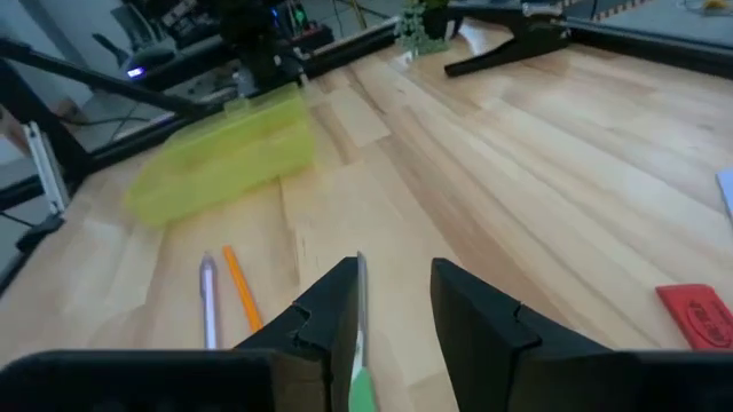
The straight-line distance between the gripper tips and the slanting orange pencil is 21cm.
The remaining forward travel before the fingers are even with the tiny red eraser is 6cm.
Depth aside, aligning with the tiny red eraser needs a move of 16cm right and 6cm down.
